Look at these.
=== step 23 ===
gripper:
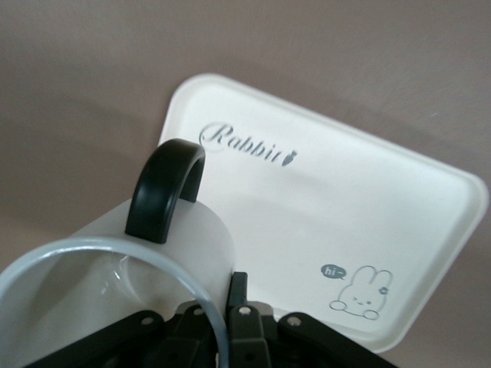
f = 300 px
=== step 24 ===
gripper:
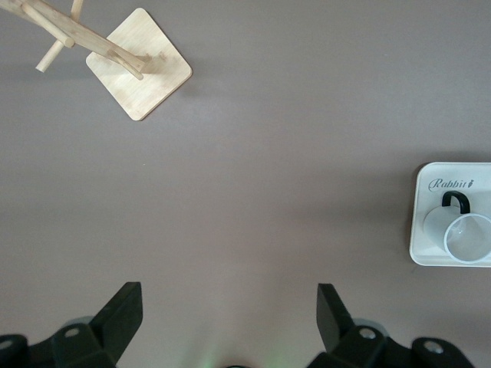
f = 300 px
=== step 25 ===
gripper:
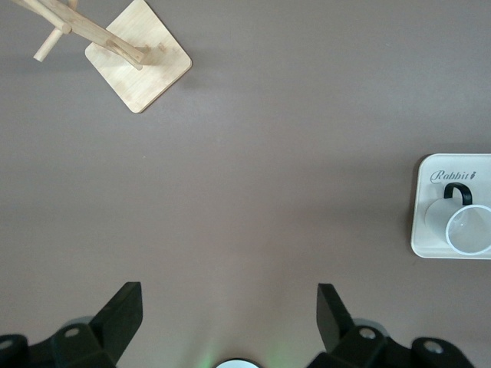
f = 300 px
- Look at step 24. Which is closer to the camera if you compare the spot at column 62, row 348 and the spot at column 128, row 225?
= spot at column 62, row 348
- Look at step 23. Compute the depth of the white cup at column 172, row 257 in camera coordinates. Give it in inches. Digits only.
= 4.3
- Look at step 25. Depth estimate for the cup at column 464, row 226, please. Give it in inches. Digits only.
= 23.5
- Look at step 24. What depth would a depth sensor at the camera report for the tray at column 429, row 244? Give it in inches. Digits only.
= 24.4
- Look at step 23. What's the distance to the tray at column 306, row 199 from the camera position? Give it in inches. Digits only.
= 11.0
